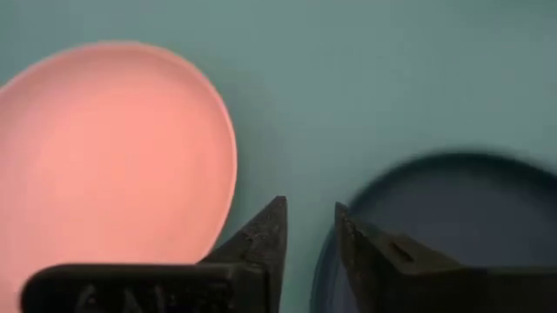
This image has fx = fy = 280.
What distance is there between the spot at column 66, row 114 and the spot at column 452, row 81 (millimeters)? 299mm
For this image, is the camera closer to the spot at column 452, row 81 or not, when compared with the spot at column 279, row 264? No
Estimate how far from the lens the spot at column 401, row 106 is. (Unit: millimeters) 213mm
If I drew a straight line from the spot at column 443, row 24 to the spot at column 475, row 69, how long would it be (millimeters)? 46mm
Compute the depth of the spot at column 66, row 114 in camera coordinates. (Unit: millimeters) 215mm
